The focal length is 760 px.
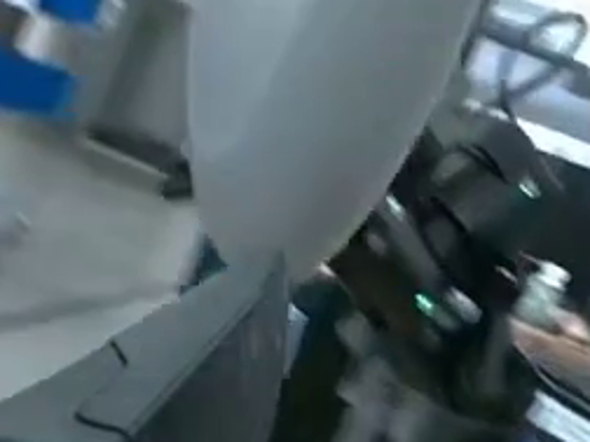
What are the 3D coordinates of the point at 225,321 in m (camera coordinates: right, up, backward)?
(-0.007, -0.011, -0.084)

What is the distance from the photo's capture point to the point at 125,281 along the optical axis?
452.2 cm

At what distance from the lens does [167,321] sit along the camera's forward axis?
8.4 cm

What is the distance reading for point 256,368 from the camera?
0.092 m

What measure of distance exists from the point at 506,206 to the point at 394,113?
11.13 inches

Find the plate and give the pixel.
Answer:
[366, 3]

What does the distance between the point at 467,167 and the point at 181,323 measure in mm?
348

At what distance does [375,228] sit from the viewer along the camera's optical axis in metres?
0.383

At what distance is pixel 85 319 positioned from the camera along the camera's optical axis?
3.928m

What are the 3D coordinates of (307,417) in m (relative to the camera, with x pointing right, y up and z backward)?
(0.013, -0.161, -0.647)

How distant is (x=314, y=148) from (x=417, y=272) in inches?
10.26

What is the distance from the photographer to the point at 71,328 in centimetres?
377.3

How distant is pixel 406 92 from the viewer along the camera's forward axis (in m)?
0.139

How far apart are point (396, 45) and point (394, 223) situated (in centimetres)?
25.6

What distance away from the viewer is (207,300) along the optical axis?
0.294 ft
